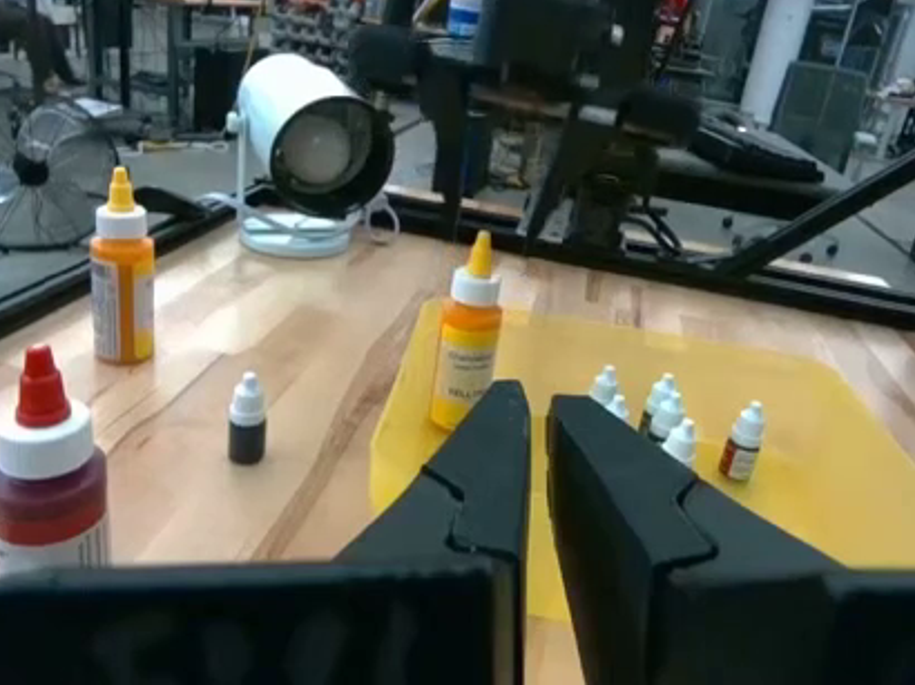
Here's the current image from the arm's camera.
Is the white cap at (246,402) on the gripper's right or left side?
Hmm, left.

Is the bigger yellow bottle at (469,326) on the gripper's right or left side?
Hmm, left.

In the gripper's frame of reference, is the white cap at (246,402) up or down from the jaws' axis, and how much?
The TCP, moving up or down in gripper coordinates to center on the white cap at (246,402), needs to go 13.6 centimetres down.

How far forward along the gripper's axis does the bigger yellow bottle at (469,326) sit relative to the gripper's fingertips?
28.4 centimetres or so.

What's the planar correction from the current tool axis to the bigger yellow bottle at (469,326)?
Move 1.7 centimetres to the left and 10.5 centimetres down.

